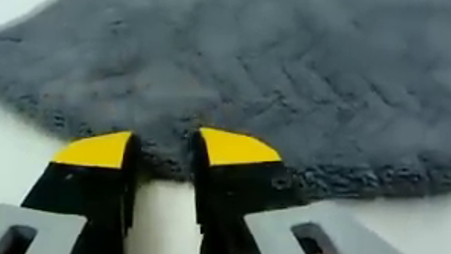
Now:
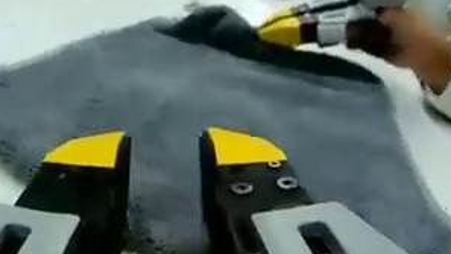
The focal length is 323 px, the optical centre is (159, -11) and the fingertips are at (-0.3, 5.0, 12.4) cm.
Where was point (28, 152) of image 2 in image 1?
[50, 101]
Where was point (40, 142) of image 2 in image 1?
[62, 86]
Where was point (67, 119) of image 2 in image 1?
[89, 51]
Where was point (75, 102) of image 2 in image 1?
[96, 32]
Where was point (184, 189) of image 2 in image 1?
[223, 101]
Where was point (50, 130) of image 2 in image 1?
[72, 68]
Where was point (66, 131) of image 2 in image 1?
[88, 63]
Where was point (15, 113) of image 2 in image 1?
[36, 64]
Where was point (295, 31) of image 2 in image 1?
out of view
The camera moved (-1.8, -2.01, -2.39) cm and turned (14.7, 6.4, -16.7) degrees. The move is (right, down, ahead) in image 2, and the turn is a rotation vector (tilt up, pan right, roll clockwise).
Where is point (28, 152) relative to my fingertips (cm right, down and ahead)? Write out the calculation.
Match in image 1: (50, 101)
Lens distortion: too large to triangulate
Depth by eye ≈ 15.2 cm
Right of the camera ≈ -7.3 cm
Down from the camera ≈ 9.1 cm
Offset = (right, down, depth) − fingertips = (-7.3, 9.1, 15.2) − (-0.3, 5.0, 12.4) = (-7.0, 4.1, 2.8) cm
Between the fingers? no
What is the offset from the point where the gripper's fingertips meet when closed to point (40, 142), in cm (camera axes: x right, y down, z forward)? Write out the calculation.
Match in image 1: (62, 86)
Lens distortion: too large to triangulate
Depth by eye ≈ 16.4 cm
Right of the camera ≈ -7.0 cm
Down from the camera ≈ 8.9 cm
Offset = (right, down, depth) − fingertips = (-7.0, 8.9, 16.4) − (-0.3, 5.0, 12.4) = (-6.7, 3.9, 4.0) cm
Between the fingers? no
